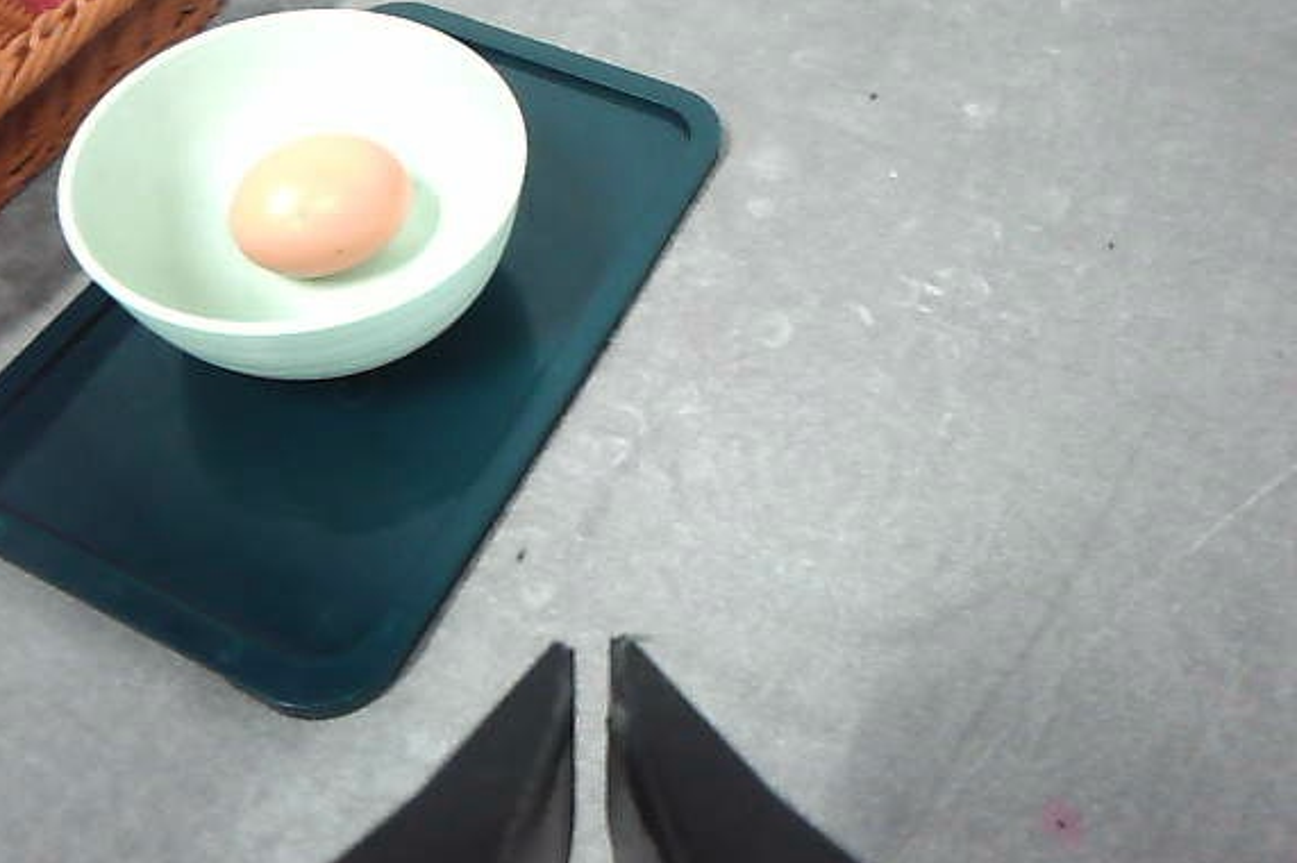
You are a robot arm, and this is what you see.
need width of the green bowl
Answer in cm. A rough figure will do. Digits only.
Answer:
13
Work out how far the green bowl is from the camera's viewpoint. Answer in cm. A rough figure will do. Digits only.
Answer:
32
how far is it the green bowl @ (x=164, y=148) to the tray @ (x=285, y=532)
Answer in cm. A rough figure will do. Digits only.
Answer:
13
